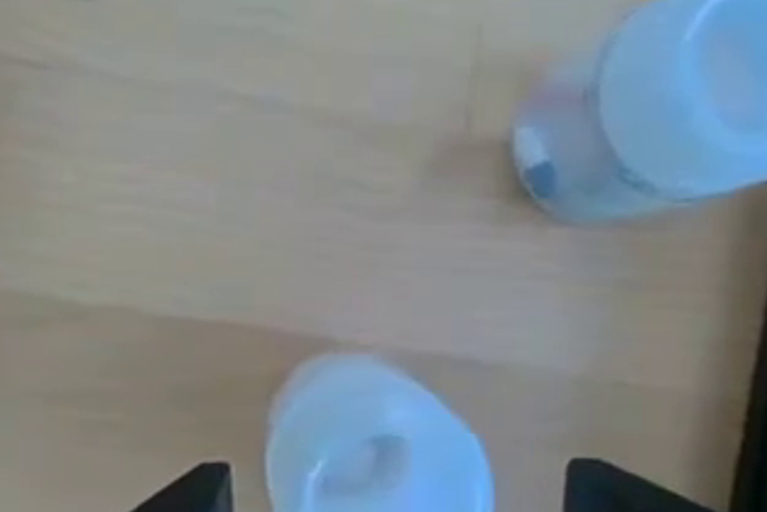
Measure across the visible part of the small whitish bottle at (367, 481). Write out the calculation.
Physical size ≈ 3.4 cm
Endpoints: (268, 481), (491, 481)
Size in pixels = 491 - 268 = 223 px
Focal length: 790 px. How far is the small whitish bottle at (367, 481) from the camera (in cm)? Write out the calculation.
Distance from the camera = focal length · physical size / size in pixels = 790 · 3.4 / 223 = 12.0 cm
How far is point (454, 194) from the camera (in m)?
0.174
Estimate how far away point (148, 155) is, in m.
0.168
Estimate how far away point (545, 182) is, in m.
0.167
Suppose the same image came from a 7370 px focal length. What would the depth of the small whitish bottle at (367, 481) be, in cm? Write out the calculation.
Distance from the camera = focal length · physical size / size in pixels = 7370 · 3.4 / 223 = 112.4 cm
